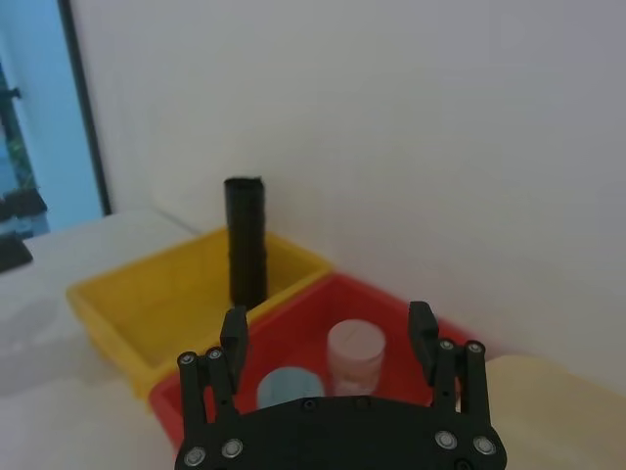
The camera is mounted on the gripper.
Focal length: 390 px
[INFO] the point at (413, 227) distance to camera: 384 mm.
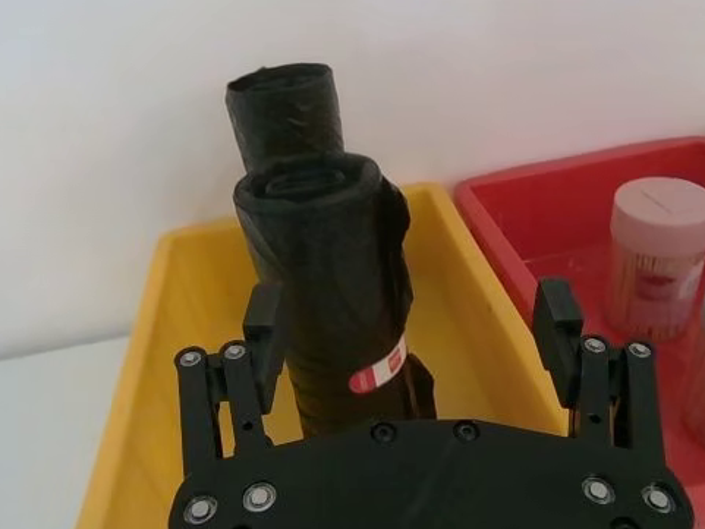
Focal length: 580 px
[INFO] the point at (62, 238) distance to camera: 395 mm.
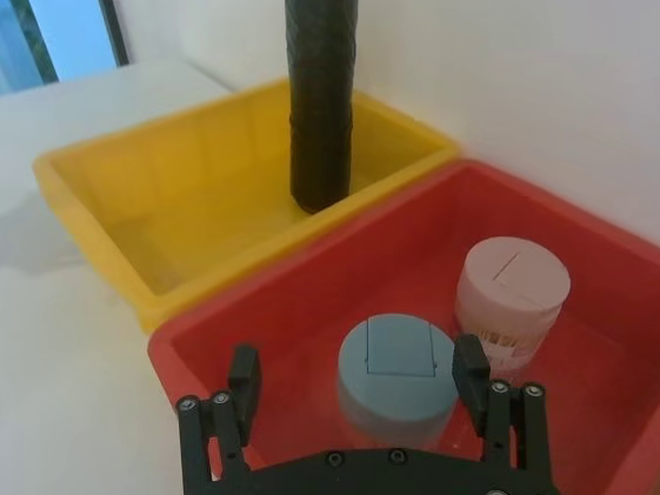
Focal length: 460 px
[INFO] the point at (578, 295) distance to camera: 284 mm.
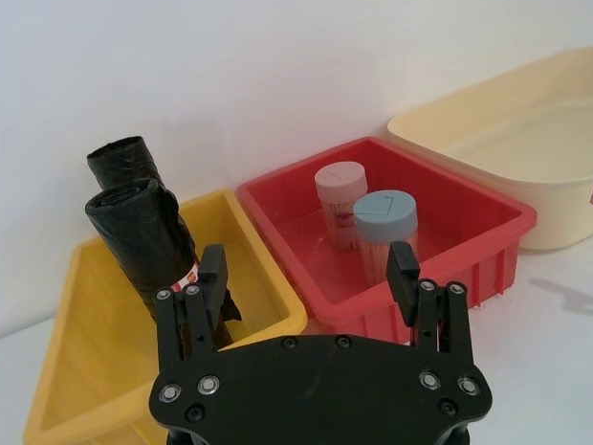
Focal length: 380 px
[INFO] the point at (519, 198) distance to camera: 328 mm.
